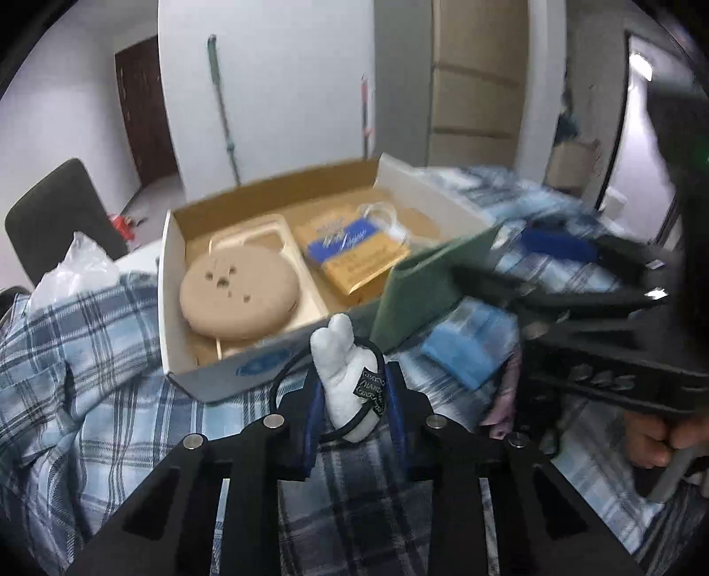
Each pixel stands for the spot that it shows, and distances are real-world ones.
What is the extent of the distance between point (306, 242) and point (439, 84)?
878mm

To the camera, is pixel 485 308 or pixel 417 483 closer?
pixel 417 483

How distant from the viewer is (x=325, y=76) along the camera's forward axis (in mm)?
895

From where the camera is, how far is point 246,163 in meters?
1.043

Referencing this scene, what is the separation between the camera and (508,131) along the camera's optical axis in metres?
0.873

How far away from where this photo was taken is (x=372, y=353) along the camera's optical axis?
122 millimetres

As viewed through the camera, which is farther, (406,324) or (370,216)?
(370,216)

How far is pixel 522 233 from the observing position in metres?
0.163

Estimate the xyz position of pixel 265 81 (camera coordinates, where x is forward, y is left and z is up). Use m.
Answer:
(0.820, 0.369, 0.906)

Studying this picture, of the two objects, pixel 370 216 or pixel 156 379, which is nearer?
pixel 156 379

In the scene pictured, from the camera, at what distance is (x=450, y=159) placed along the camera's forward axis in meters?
0.896

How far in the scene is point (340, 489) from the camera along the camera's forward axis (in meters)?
0.102

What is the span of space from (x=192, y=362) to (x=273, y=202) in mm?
181

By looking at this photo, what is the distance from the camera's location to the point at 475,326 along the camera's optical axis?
5.58 inches

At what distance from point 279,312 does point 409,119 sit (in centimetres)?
105.6

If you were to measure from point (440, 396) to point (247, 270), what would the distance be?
142 millimetres

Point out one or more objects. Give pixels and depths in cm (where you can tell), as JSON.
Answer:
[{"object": "cardboard box", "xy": [171, 283], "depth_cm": 15.4}, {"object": "small white plush hair tie", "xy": [344, 372]}]

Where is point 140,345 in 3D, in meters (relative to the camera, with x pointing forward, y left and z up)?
(0.140, 0.144, -0.031)
